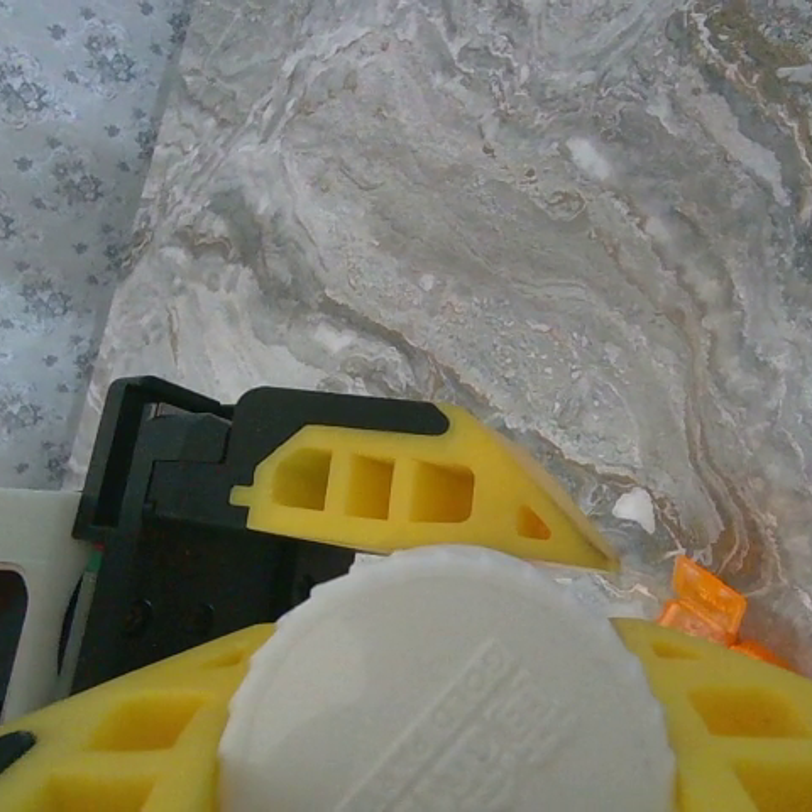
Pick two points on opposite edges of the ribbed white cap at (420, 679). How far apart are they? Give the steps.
True size ≈ 3.6 cm
Endpoints: (244, 679), (645, 679)
Size in the image = 645 - 244 = 401 px
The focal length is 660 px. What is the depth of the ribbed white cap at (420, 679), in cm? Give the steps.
Depth = focal length * true size / size in the image = 660 * 3.6 / 401 = 5.9 cm
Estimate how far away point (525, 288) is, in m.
0.35
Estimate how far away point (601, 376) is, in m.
0.33
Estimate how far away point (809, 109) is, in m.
0.28
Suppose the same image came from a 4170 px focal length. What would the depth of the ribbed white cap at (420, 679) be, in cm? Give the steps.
Depth = focal length * true size / size in the image = 4170 * 3.6 / 401 = 37.4 cm
